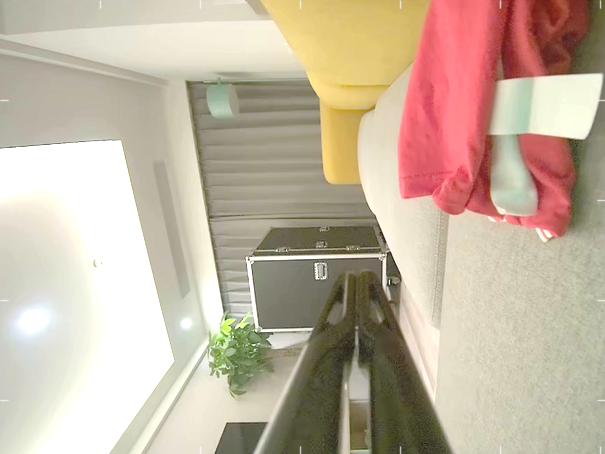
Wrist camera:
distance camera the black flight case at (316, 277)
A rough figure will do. ~2.8 metres.
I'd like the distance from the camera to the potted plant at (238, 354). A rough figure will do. ~3.4 metres.
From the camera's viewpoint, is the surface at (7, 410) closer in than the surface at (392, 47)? No.
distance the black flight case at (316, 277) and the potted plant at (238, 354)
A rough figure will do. ~1.3 metres.
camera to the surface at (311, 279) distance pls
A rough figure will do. ~2.8 metres.
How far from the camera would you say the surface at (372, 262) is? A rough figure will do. ~2.7 metres.
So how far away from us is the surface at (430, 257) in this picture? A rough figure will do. ~0.6 metres.
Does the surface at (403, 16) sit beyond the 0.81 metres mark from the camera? No.
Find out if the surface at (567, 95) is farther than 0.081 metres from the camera Yes.
